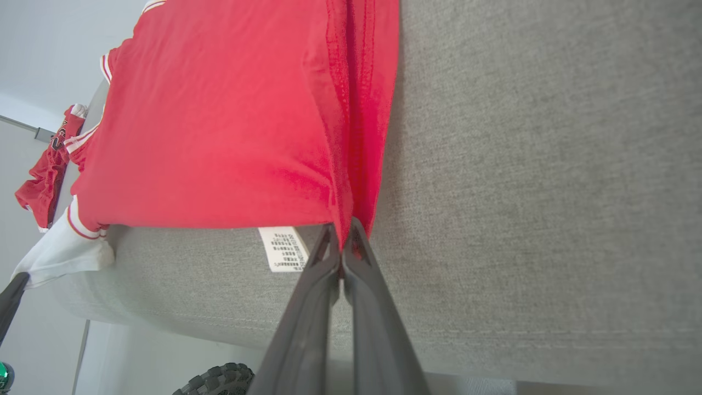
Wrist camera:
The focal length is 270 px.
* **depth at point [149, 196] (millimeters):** 216
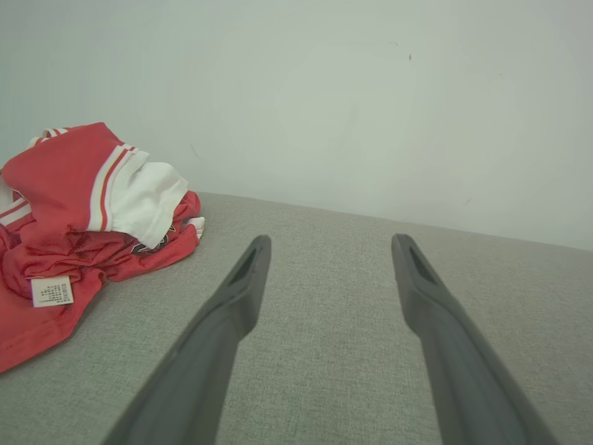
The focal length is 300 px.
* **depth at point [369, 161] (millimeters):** 600
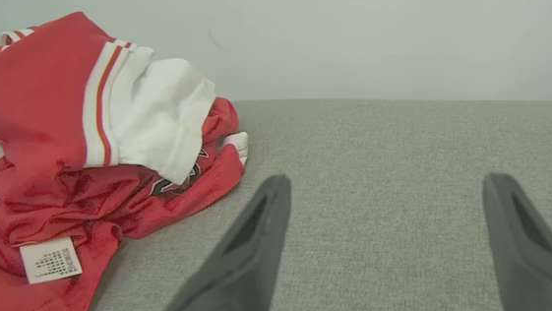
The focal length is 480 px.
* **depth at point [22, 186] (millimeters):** 305
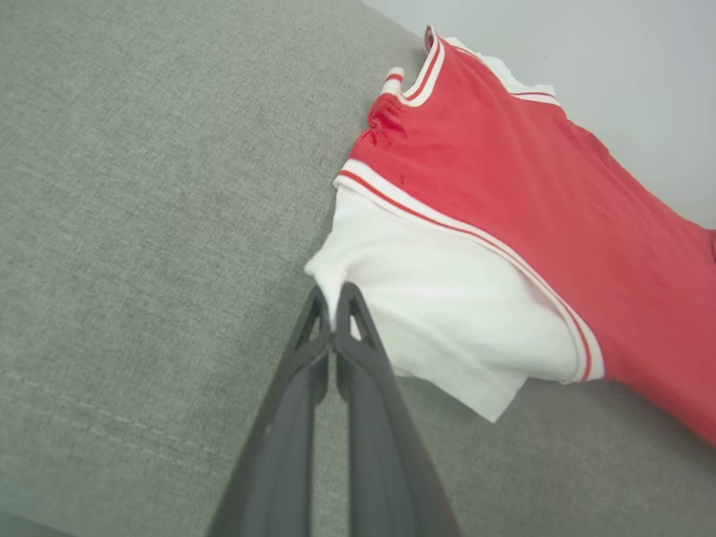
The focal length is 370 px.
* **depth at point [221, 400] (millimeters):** 130
